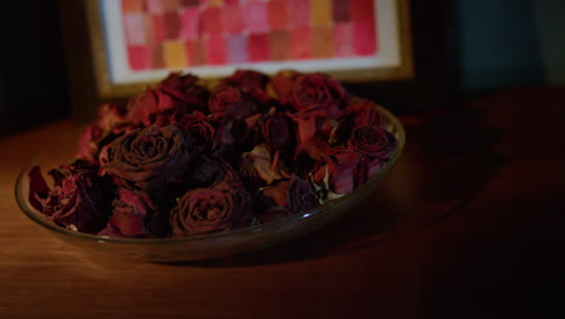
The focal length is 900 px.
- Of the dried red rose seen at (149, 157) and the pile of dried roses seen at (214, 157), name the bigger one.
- the pile of dried roses
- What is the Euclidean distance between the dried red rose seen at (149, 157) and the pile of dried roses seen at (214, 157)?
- 5.1 centimetres
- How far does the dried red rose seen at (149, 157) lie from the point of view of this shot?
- 53.8 centimetres
